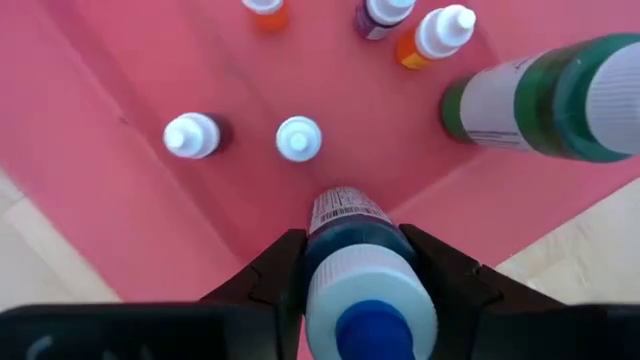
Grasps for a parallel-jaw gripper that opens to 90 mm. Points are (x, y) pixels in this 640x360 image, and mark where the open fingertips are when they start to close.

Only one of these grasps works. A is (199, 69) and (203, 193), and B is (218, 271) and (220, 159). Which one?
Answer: A

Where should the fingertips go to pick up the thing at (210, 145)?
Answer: [[198, 89], [213, 175]]

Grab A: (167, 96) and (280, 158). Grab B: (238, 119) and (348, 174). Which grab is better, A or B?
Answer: B

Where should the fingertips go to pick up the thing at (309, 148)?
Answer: [[258, 137], [338, 137]]

